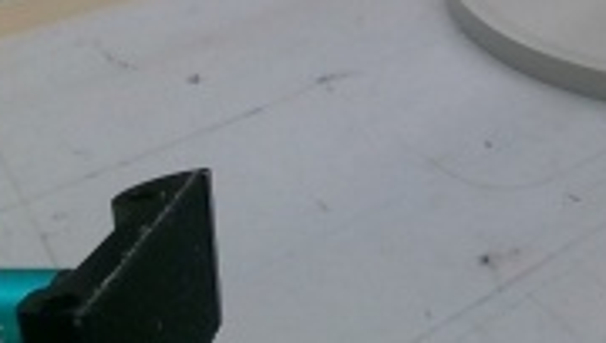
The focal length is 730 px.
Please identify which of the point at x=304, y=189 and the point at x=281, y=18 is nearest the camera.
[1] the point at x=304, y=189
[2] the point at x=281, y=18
1
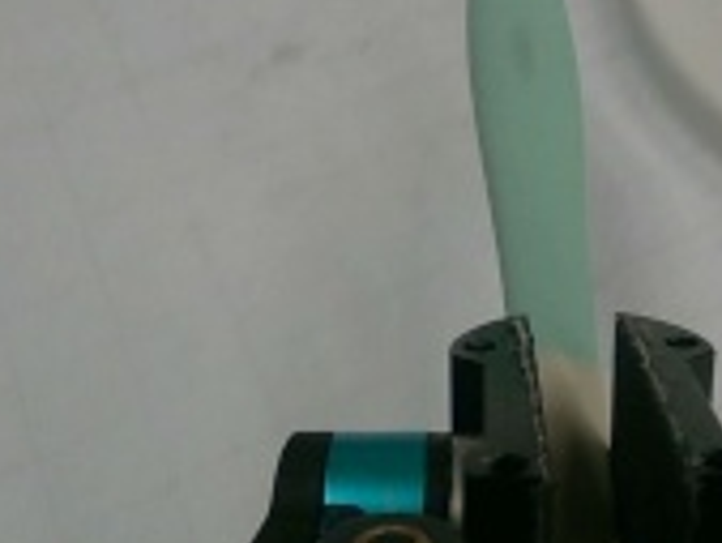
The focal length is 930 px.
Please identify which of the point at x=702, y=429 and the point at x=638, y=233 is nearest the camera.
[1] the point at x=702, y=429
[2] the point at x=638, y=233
1
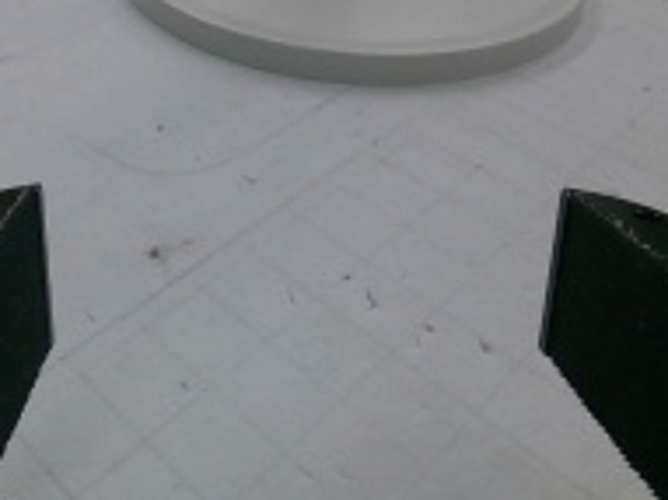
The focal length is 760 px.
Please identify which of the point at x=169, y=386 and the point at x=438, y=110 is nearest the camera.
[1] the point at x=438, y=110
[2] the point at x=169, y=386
2
